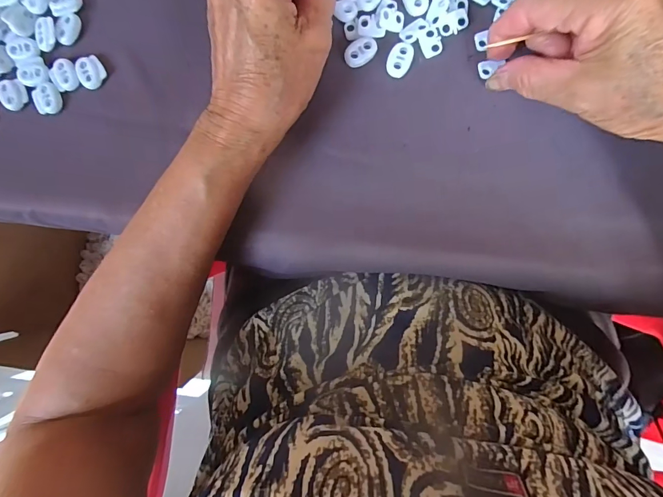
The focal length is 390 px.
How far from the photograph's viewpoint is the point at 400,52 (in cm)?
25.8

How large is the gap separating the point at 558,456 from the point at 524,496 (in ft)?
0.11

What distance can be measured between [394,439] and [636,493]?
10.5 cm

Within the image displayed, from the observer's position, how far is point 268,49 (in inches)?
8.14

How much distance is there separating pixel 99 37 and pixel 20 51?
58mm

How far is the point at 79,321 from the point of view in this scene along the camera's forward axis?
234 mm

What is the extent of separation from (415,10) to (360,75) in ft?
0.18

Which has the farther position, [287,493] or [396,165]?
[396,165]

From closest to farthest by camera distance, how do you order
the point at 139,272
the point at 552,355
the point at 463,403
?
1. the point at 463,403
2. the point at 139,272
3. the point at 552,355

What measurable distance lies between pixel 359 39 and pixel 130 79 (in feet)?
0.54

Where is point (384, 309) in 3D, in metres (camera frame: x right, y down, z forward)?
(0.036, 0.041, 0.264)

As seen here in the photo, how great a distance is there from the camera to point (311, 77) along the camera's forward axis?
0.23 metres

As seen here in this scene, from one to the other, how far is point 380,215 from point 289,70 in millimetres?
114

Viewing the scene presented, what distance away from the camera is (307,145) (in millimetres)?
267

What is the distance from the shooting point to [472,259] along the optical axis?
0.27 m

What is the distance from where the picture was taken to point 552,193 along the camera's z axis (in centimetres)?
25.6

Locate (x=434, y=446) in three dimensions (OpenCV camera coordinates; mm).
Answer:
(46, 90, 180)

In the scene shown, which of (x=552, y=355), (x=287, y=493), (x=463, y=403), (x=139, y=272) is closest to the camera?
(x=287, y=493)

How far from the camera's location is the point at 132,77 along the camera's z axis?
0.27 metres

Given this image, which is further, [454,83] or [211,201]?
[454,83]

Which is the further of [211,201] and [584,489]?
[211,201]

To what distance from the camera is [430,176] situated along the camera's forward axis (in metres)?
0.27

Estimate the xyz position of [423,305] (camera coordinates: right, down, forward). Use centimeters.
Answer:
(6.1, 3.8, 26.2)
